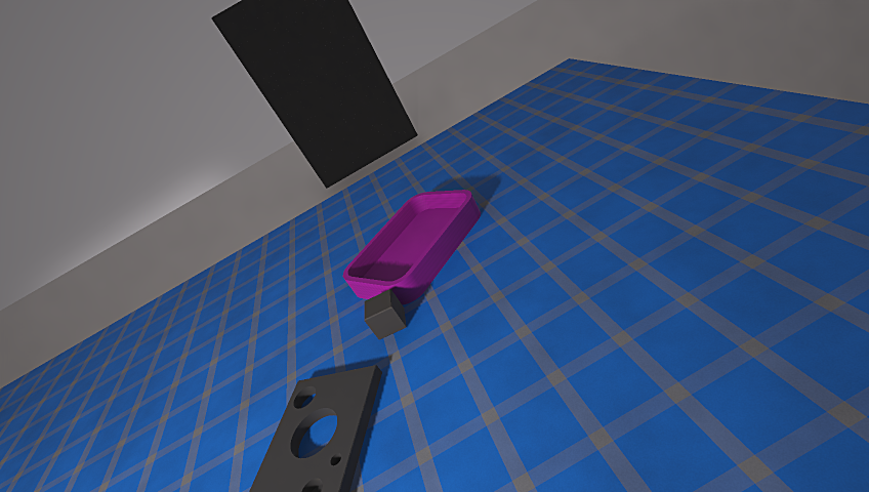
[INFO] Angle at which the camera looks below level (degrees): 30°
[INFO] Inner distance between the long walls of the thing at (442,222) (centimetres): 8 cm
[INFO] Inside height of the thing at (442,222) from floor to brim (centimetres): 2 cm
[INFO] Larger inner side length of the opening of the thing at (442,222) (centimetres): 13 cm
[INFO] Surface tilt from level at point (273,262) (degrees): 0°
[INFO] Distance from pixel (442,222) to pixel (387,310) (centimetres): 15 cm
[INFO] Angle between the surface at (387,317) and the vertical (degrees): 0°
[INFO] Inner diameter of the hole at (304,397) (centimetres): 2 cm
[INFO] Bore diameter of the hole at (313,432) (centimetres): 4 cm
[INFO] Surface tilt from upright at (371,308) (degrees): 90°
